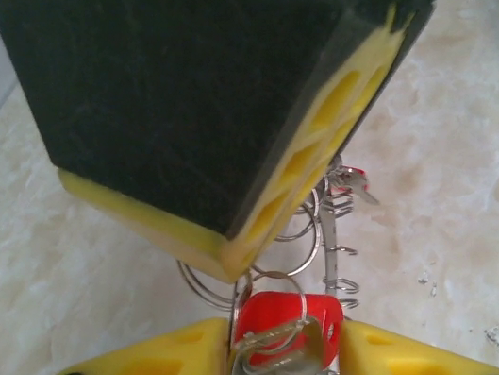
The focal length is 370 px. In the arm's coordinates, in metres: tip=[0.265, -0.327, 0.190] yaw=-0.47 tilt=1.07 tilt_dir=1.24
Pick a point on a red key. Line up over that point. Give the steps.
Red key: pixel (268, 310)
Spot straight below the gripper: (285, 338)
Gap right in the image ≈ -0.004 m
Gap up in the image ≈ 0.005 m
Image right, in the arm's axes = (cos(yaw), sin(yaw)) = (cos(-0.47), sin(-0.47)) = (0.892, -0.453)
Image up, in the arm's axes = (-sin(yaw), cos(yaw)) = (0.453, 0.892)
Move = gap right × image right + gap up × image up = -0.004 × (0.892, -0.453) + 0.005 × (0.453, 0.892) = (-0.001, 0.006) m
Goal = tip + move = (0.265, -0.327) + (-0.001, 0.006) = (0.264, -0.321) m
Distance to move = √((-0.001)² + 0.006²) = 0.006 m
Lined up already (within 0.02 m)? 0.006 < 0.02, so yes
